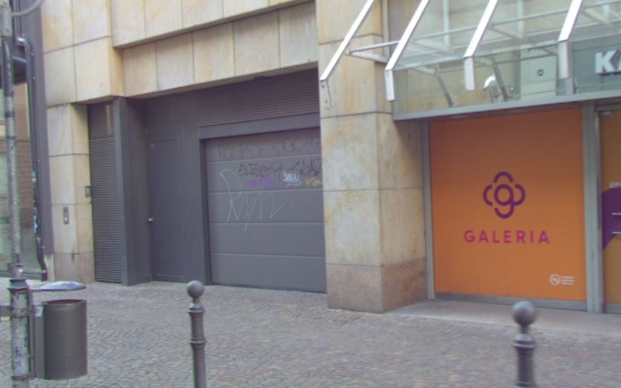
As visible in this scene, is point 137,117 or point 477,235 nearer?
point 477,235

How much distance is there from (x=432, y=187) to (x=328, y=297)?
2.05 m

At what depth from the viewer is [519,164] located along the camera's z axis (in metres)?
8.08

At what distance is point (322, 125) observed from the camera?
8.63 meters

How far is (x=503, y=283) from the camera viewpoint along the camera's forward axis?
8.26 m

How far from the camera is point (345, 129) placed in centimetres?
841

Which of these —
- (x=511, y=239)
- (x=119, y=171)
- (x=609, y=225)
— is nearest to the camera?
(x=609, y=225)

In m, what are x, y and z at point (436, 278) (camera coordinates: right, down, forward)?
(1.63, 1.05, 8.76)

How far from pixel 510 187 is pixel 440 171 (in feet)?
3.18

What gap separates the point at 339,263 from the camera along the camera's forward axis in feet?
28.0

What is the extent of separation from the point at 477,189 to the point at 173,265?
557 cm

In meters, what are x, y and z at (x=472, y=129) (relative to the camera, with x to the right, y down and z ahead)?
(2.02, -0.77, 8.48)

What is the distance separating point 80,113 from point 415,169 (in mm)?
6596

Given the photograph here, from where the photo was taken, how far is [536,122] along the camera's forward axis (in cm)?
793

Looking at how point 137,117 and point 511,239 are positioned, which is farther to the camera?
point 137,117

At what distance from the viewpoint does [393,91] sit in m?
6.70

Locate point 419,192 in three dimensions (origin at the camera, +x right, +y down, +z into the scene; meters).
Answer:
(1.39, -0.01, 8.74)

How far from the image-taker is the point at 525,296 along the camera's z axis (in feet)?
26.5

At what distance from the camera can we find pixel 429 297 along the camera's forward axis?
8834 mm

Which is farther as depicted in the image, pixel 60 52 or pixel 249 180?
pixel 60 52

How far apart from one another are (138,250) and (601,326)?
25.3 ft

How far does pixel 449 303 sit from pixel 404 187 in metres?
1.54

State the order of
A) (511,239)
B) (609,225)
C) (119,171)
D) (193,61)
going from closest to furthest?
1. (609,225)
2. (511,239)
3. (193,61)
4. (119,171)
